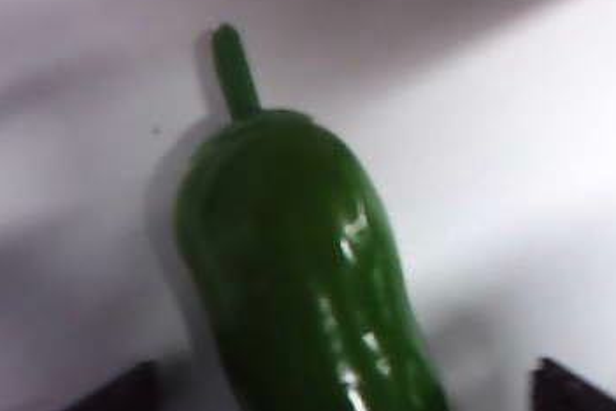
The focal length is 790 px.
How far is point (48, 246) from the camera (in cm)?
13.5
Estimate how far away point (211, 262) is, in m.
0.116
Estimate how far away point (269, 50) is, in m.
0.140
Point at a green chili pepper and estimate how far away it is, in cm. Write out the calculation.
Pixel: (283, 230)
Edge pixels: (235, 391), (416, 323)
Apparent size = sqrt((416 - 235)^2 + (391 - 323)^2) = 193 px
True size: about 2.9 cm
Depth = focal length * true size / apparent size = 790 * 2.9 / 193 = 11.9 cm
